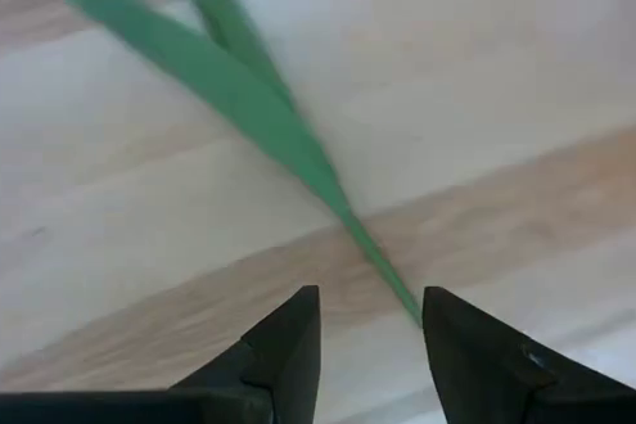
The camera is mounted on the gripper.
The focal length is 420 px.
The range from the camera to the stem seen at (x=361, y=242) is 0.17 meters.
